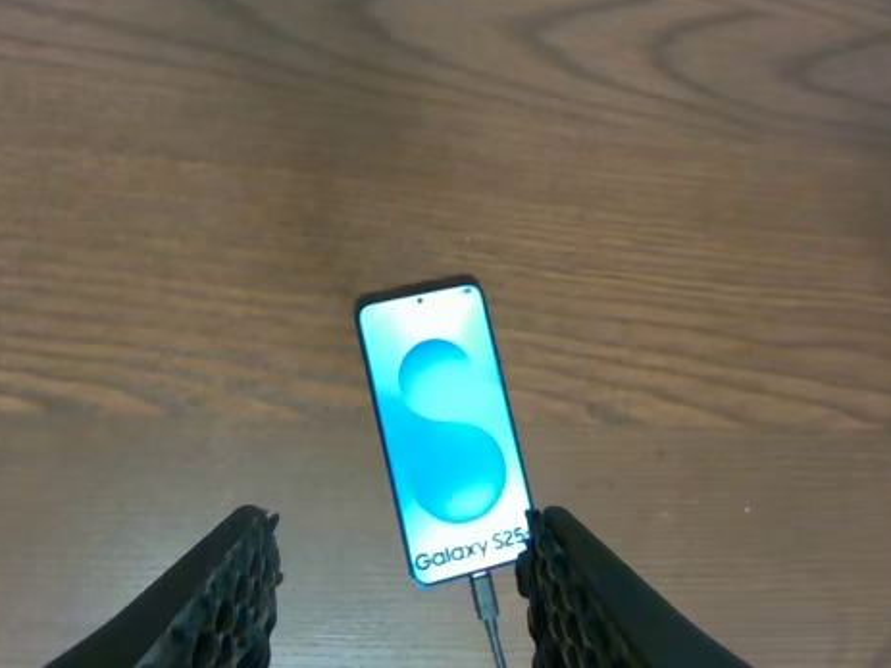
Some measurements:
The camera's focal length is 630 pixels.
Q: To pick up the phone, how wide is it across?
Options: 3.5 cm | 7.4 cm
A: 7.4 cm
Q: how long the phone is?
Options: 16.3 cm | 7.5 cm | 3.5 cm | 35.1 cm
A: 16.3 cm
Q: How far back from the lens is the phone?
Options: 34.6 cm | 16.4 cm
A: 34.6 cm
